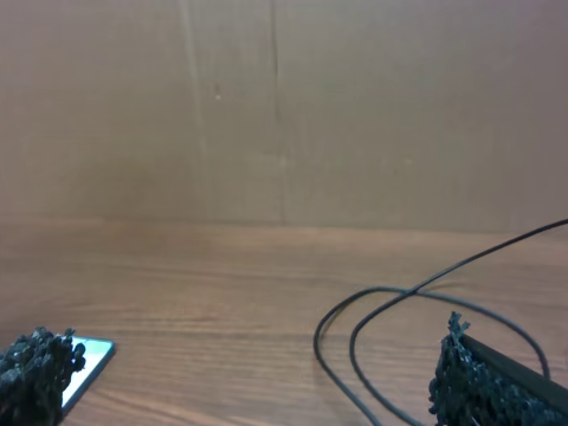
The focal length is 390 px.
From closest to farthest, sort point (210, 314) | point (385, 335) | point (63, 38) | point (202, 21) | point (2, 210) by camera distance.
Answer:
point (385, 335) < point (210, 314) < point (202, 21) < point (63, 38) < point (2, 210)

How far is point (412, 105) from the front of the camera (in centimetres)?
55.7

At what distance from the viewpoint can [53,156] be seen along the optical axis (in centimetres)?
74.4

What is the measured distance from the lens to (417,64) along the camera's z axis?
1.756ft

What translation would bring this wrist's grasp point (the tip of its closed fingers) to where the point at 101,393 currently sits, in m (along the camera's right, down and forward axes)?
(-0.172, 0.143, 0.268)

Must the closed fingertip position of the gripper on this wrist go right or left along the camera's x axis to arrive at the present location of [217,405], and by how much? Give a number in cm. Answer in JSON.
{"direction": "left", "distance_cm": 5.4}

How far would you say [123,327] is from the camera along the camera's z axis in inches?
17.78

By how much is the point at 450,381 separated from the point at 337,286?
41.3 cm

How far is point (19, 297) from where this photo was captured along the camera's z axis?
0.522 meters

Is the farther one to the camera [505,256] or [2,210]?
[2,210]

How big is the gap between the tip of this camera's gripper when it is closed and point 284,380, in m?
0.300

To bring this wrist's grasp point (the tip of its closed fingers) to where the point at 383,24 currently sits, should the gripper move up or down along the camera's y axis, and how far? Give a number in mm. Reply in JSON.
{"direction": "up", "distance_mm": 289}

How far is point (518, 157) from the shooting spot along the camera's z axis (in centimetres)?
55.2

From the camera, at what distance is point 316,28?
546mm

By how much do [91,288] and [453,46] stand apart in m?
0.596

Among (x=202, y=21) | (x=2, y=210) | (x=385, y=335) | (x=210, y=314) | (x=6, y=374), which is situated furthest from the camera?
(x=2, y=210)

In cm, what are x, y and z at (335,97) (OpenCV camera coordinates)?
(7.6, -17.2, 57.7)

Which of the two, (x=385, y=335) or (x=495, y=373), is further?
(x=385, y=335)

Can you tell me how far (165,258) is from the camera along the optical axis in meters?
0.597

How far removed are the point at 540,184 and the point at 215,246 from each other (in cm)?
48.3

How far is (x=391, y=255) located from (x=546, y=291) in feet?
0.599

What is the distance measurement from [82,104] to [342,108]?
0.472 m

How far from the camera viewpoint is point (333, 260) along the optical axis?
560mm

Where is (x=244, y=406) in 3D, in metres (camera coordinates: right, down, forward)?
(-0.036, 0.174, 0.344)

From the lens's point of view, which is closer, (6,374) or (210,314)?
(6,374)

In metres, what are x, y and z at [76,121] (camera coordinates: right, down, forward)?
(-0.394, -0.174, 0.699)

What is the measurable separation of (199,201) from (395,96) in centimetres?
37.6
